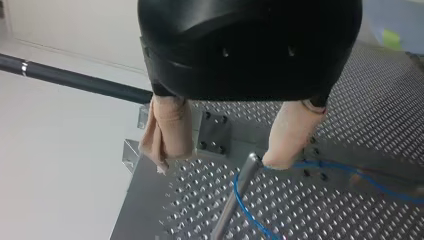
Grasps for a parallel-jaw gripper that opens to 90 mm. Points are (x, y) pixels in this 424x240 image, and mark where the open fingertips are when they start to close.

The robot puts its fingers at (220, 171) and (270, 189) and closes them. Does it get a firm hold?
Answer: Yes

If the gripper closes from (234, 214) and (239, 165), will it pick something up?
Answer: Yes

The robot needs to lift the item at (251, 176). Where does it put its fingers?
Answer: [[227, 175], [256, 193]]

